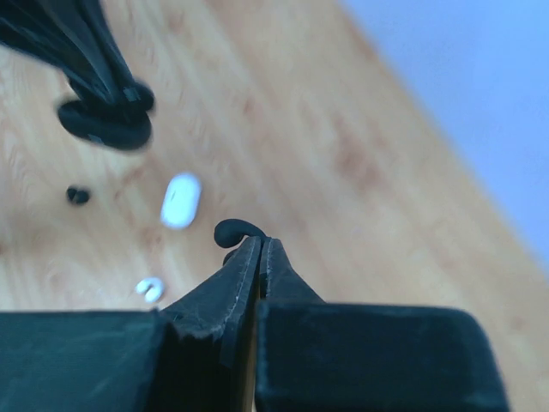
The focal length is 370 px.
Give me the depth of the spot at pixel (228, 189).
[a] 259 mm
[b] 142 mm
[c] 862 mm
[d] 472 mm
d
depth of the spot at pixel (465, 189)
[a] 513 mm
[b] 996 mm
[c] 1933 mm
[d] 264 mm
a
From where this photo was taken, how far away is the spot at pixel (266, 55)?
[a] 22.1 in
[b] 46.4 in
a
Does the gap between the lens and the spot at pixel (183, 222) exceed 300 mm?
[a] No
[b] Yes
b
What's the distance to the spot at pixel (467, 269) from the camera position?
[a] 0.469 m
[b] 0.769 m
a
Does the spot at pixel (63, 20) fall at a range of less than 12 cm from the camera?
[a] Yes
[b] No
b
